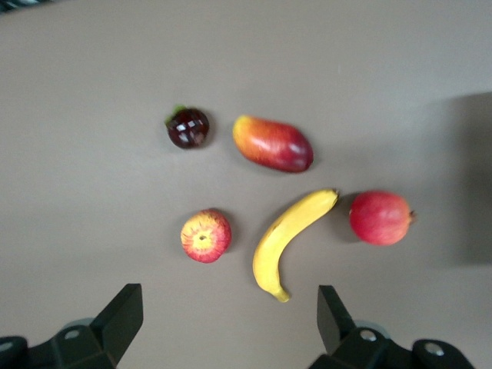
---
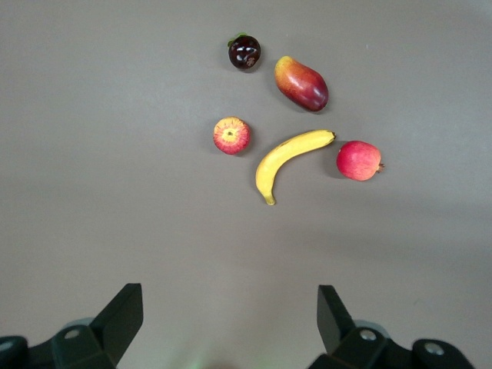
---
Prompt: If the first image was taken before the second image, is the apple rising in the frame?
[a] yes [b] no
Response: [a] yes

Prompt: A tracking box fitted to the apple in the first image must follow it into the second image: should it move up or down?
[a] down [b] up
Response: [b] up

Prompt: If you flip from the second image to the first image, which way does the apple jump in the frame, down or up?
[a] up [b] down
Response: [b] down

